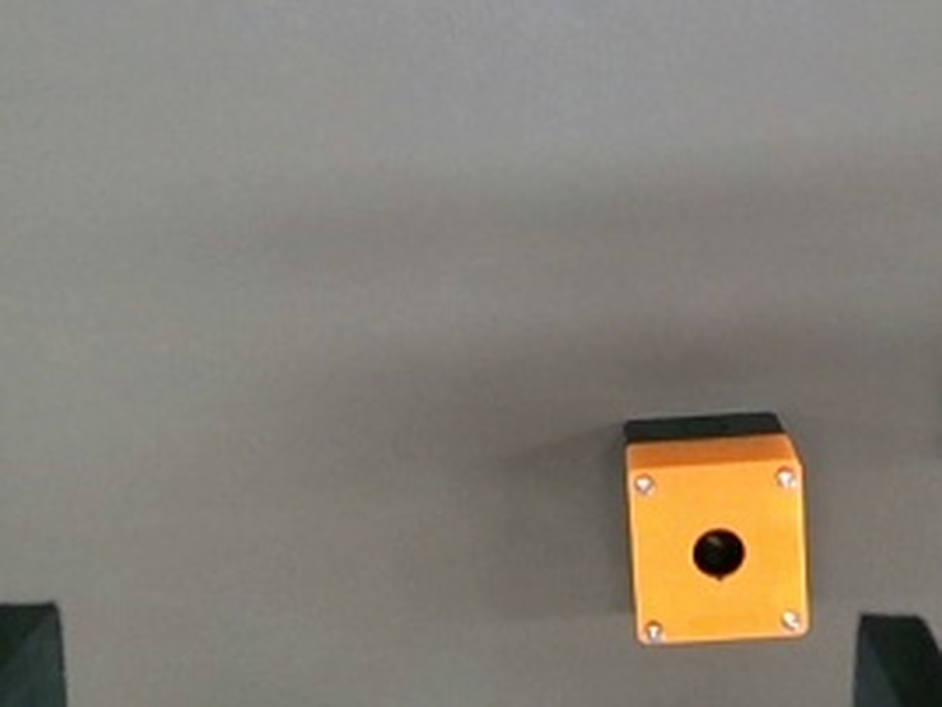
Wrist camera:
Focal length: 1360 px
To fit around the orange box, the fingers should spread 71 mm.
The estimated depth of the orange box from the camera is 571 mm.
